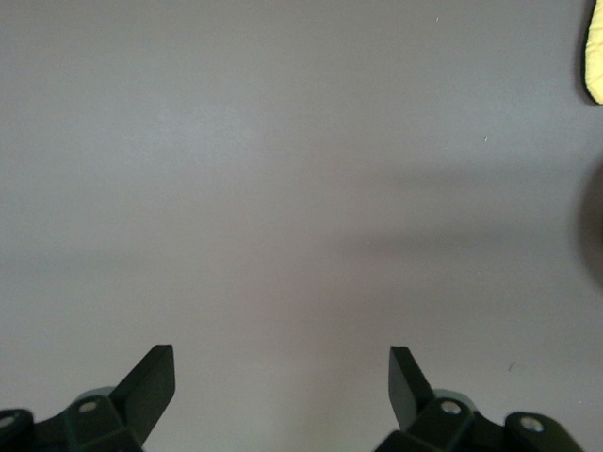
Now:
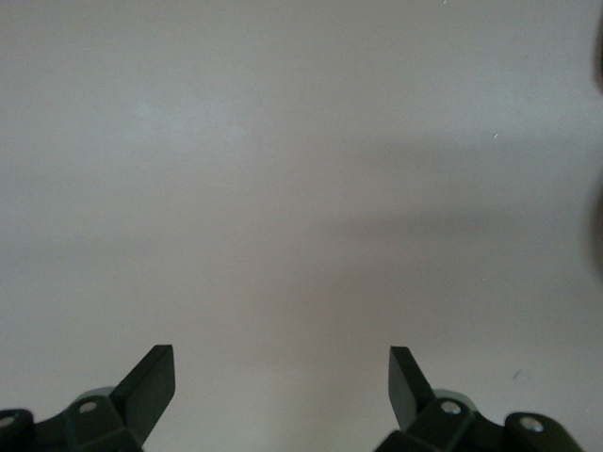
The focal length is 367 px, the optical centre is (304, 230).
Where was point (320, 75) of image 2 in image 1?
[326, 84]
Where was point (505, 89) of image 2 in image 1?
[494, 97]
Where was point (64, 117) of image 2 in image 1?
[94, 121]
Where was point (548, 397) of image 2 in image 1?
[543, 389]
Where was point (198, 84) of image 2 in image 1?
[215, 91]
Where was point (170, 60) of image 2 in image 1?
[190, 70]
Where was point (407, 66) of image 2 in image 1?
[404, 76]
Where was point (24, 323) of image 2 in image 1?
[48, 312]
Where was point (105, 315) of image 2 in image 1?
[124, 305]
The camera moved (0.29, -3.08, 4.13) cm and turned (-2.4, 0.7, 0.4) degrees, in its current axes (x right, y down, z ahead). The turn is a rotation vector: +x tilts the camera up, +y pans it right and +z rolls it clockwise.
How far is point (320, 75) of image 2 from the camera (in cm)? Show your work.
In image 1: (326, 84)
Lens distortion: small
Corrected for the turn = (326, 84) rotated by (2.4, -0.7, -0.4) degrees = (321, 66)
Parallax in y = 66 - 75 = -9 px, too small to triangulate
Depth by eye ~ 46.8 cm
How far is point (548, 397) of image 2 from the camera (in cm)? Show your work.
In image 1: (543, 389)
Lens distortion: small
Corrected for the turn = (543, 389) rotated by (2.4, -0.7, -0.4) degrees = (534, 368)
Parallax in y = 368 - 397 = -29 px
Pixels from centre = 368 - 230 = 138 px
Depth = (focal length * move down - pixels from centre * move ahead) / parallax = (367 * (-3.08) - 138 * 4.13) / (-29) = (-1130.36 - 569.94) / (-29) = -1700.3 / (-29) = 58.6 cm
